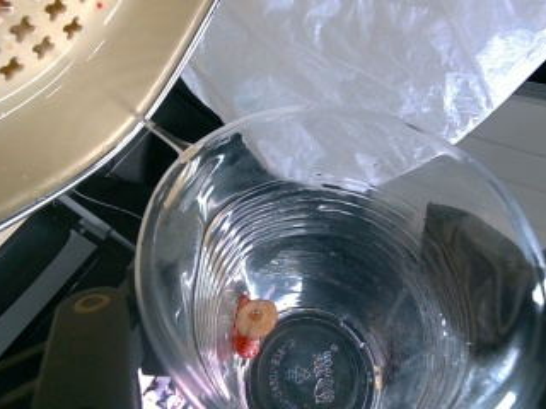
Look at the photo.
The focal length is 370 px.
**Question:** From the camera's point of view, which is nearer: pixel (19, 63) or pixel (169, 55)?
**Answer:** Pixel (19, 63).

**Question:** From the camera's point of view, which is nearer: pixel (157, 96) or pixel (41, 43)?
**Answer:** Pixel (41, 43).

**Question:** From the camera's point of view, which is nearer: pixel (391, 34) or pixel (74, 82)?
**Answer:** Pixel (74, 82).

